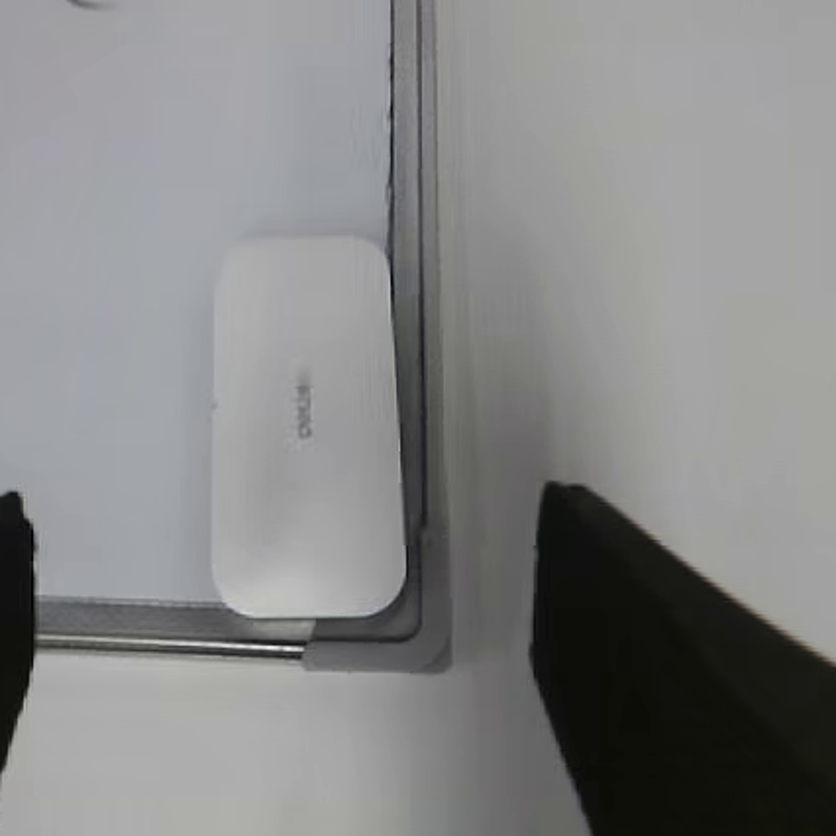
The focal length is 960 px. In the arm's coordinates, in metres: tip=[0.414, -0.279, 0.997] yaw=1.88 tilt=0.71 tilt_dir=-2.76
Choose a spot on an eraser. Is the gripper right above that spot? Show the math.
Eraser: at (307, 424)
Spot straight below the gripper: (306, 600)
Offset right in the image ≈ 0.002 m
Offset up in the image ≈ 0.058 m
Image right, in the arm's axes = (cos(yaw), sin(yaw)) = (cos(1.88), sin(1.88)) = (-0.304, 0.953)
Image up, in the arm's axes = (-sin(yaw), cos(yaw)) = (-0.953, -0.304)
Move = offset right × image right + offset up × image up = 0.002 × (-0.304, 0.953) + 0.058 × (-0.953, -0.304) = (-0.056, -0.016) m
Target = tip + move = (0.414, -0.279) + (-0.056, -0.016) = (0.358, -0.295) m
Length of the move = √((-0.056)² + (-0.016)²) = 0.058 m
Lined up (within 0.02 m)? 0.058 ≥ 0.02, so no
